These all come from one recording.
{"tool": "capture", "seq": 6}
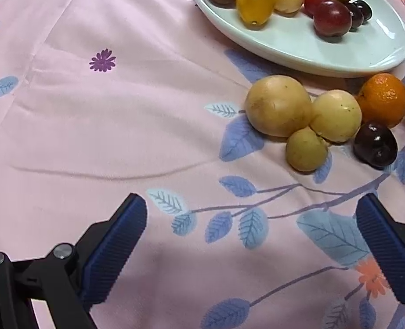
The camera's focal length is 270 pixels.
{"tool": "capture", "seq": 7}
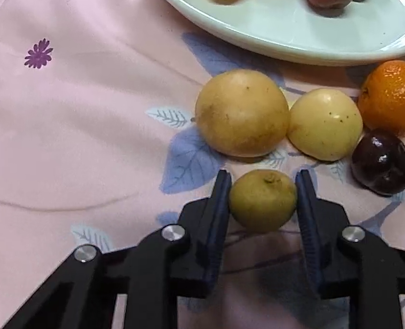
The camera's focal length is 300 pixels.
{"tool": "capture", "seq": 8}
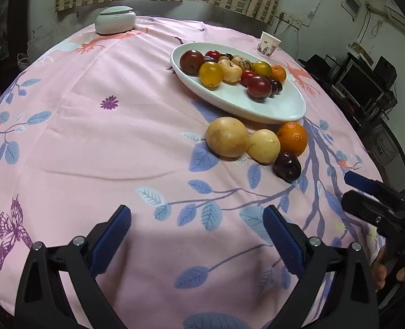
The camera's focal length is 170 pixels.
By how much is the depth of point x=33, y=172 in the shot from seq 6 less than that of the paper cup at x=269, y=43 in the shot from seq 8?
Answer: 9.7 inches
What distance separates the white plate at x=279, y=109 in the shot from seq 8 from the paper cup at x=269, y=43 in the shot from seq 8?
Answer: 13.5 inches
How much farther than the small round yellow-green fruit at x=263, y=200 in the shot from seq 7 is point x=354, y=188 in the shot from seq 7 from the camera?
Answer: 1.3 inches
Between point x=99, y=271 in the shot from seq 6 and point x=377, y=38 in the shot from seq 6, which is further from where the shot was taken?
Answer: Point x=377, y=38 in the shot from seq 6
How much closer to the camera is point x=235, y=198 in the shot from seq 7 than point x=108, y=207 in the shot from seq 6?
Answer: 1.8 inches
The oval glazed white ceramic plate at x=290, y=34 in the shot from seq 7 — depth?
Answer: 7.1 inches
